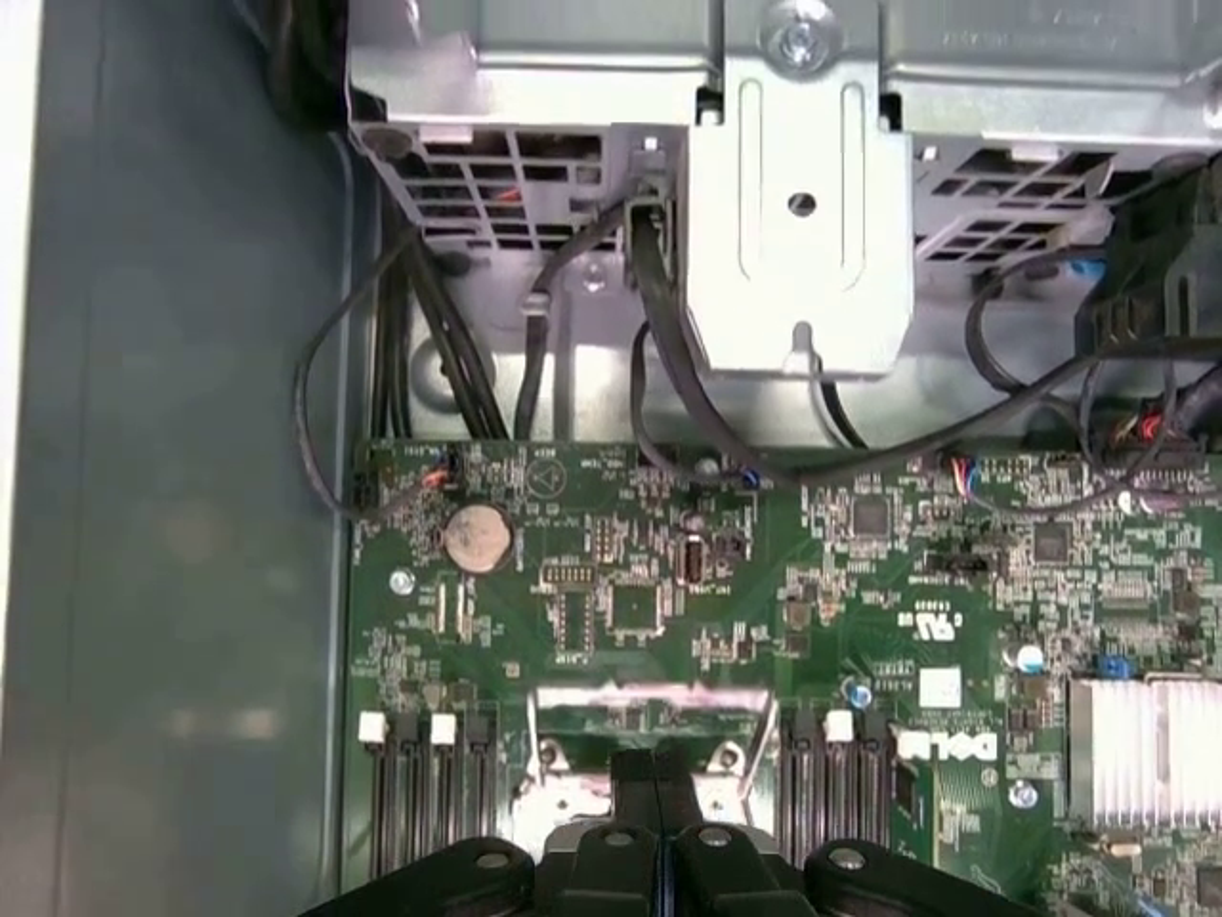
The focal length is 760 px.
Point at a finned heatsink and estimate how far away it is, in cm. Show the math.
Pixel: (1142, 736)
Opposite edges: (1145, 682), (1145, 826)
Size in pixels = 826 - 682 = 144 px
Actual size ~ 4.3 cm
Depth = focal length * actual size / size in pixels = 760 * 4.3 / 144 = 22.7 cm
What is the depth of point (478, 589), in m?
0.236
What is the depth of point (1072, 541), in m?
0.239
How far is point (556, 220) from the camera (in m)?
0.221
